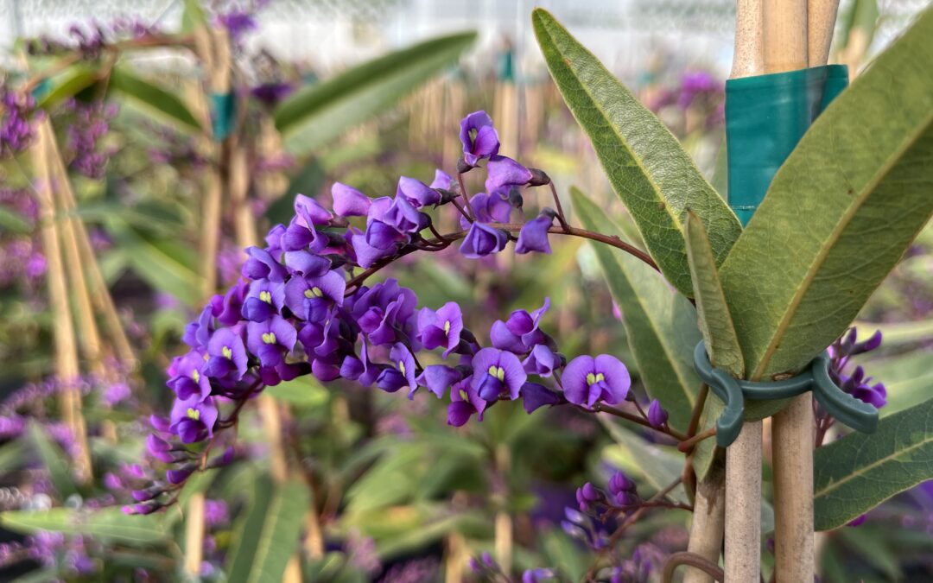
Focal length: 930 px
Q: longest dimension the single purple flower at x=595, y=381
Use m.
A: 0.012 metres.
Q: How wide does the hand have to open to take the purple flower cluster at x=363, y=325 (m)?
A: 0.035 metres.
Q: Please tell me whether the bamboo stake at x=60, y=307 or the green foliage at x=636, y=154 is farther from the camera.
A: The bamboo stake.
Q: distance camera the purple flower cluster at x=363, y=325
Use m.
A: 0.158 metres.
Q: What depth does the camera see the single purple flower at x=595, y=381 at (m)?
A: 0.162 metres.
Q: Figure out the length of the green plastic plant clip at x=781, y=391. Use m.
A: 0.027 metres.
